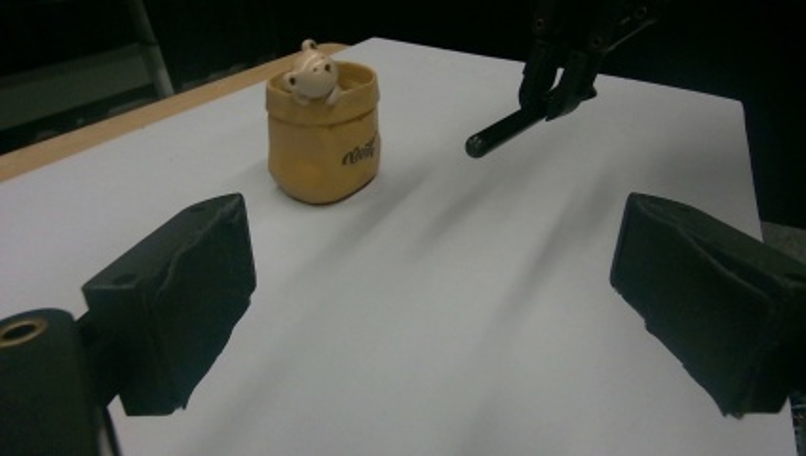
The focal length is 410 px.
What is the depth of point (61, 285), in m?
0.233
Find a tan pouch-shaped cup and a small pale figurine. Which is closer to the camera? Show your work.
Tan pouch-shaped cup: pixel (324, 137), depth ≈ 26.7 cm
Small pale figurine: pixel (312, 78), depth ≈ 23.7 cm
Depths: 23.7 < 26.7
Answer: small pale figurine
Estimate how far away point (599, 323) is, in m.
0.217
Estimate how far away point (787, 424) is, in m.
0.175
